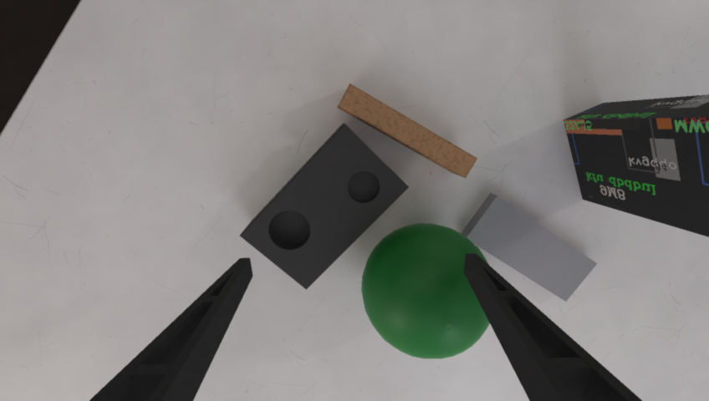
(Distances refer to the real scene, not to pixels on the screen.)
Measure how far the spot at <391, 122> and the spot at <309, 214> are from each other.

0.061 meters

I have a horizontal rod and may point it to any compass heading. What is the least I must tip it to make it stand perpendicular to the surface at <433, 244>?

26 deg

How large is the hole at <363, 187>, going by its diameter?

0.016 meters

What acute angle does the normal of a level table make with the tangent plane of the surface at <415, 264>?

40 deg

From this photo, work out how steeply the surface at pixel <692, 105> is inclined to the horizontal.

90 deg

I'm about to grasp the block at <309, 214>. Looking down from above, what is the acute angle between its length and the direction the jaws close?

44 deg

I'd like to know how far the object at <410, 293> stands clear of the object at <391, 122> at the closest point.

0.027 meters

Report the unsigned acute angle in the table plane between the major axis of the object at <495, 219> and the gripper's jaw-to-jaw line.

34 deg

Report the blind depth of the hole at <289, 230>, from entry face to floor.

0.009 meters

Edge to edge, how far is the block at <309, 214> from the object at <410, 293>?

0.010 meters

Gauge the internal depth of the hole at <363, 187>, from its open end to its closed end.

0.005 meters

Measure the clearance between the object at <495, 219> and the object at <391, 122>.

0.028 meters

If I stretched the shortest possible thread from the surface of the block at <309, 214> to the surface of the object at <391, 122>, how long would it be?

0.006 meters

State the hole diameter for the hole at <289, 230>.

0.021 meters

